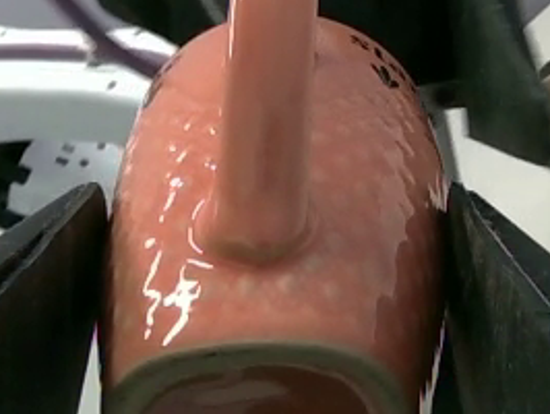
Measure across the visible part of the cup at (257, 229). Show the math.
Actual size ≈ 5.2 cm
Edges: (115, 214), (442, 249)
Apparent size = √((442 - 115)² + (249 - 214)²) = 329 px
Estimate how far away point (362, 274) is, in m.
0.110
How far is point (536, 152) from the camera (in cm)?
17.8
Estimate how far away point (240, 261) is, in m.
0.108
